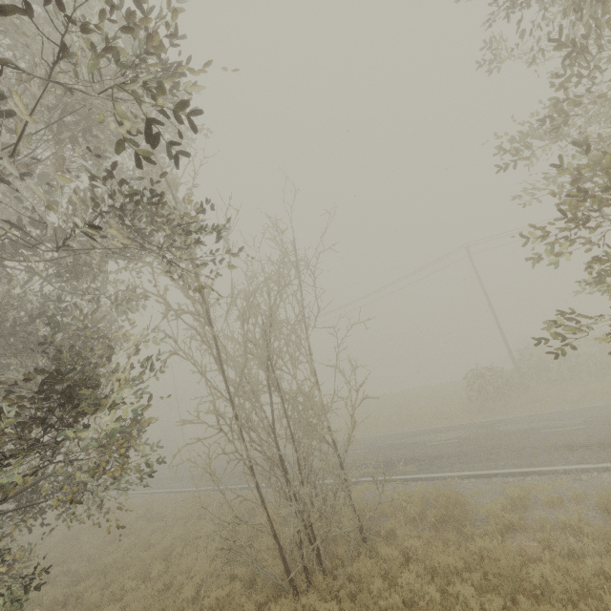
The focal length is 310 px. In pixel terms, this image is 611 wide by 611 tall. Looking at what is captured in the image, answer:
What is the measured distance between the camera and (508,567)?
21.0 feet

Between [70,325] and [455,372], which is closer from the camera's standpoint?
[70,325]

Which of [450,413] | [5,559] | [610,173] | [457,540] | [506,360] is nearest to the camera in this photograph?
[610,173]

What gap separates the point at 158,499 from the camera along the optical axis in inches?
755

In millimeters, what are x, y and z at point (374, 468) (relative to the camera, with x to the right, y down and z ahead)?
(3313, 7792, 14625)

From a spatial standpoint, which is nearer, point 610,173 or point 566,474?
point 610,173

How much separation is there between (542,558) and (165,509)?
1723 centimetres

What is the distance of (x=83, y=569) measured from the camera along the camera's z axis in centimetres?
1193

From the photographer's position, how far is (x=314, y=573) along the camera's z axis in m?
8.14

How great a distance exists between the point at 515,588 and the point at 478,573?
794 mm

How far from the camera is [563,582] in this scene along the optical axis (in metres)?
5.71

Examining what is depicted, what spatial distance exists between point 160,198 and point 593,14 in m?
6.57

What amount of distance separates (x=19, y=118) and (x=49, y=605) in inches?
576

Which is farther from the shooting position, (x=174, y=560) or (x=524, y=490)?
(x=174, y=560)

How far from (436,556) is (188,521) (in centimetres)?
1235

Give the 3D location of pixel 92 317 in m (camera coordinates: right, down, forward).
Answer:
(-4.84, 0.27, 6.93)

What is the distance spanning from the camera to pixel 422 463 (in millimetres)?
13594

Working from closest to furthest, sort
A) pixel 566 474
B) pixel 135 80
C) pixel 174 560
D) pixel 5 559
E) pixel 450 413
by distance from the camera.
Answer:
pixel 135 80
pixel 5 559
pixel 566 474
pixel 174 560
pixel 450 413

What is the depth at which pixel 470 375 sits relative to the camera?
2144 cm

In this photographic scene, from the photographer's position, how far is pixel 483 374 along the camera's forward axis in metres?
21.2

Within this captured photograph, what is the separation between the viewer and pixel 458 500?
9.45 m

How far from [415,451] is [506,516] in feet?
23.5
